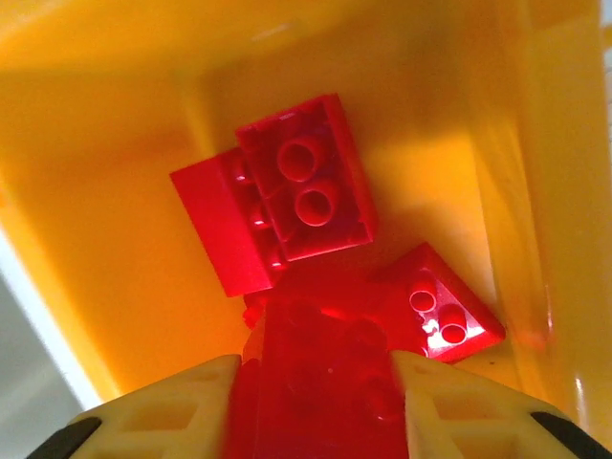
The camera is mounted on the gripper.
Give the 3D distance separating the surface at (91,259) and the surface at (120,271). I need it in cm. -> Close to 0.9 cm.
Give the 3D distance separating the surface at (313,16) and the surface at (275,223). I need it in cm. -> Close to 6.9 cm.
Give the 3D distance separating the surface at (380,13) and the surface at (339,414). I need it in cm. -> Close to 11.4 cm.
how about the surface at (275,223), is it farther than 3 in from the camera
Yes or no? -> Yes.
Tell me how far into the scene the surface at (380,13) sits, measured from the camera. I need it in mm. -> About 117 mm from the camera.
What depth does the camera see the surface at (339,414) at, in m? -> Somewhere near 0.073 m.
